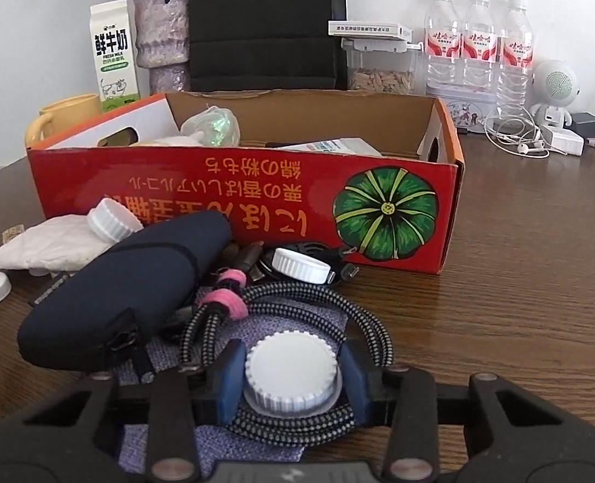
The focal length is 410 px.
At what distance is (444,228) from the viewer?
0.221 metres

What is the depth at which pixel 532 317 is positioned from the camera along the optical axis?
201 millimetres

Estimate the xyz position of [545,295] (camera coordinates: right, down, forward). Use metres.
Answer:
(0.154, 0.033, 0.217)

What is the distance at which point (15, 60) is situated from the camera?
2.853ft

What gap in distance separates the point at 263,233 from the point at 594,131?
63.2cm

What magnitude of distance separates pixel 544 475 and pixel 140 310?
0.446ft

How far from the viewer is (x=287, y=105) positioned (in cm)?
43.9

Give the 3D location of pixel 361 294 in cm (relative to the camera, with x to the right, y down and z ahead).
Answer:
(3.6, 3.0, 22.5)

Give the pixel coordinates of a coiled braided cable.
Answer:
(370,330)

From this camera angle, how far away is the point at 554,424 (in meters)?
0.064

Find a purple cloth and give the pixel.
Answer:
(262,326)

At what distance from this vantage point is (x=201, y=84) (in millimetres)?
661

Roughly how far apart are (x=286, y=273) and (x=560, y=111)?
24.25 inches

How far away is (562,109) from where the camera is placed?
553mm

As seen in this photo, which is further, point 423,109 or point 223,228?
point 423,109

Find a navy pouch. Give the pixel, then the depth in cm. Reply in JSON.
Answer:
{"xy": [119, 292], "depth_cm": 14.9}

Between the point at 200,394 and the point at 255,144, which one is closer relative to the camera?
the point at 200,394

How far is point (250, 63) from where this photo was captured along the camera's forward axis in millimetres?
618

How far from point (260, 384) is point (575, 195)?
1.299 feet

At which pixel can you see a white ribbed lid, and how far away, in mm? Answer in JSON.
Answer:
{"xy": [292, 371], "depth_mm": 119}

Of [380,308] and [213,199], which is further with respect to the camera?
[213,199]
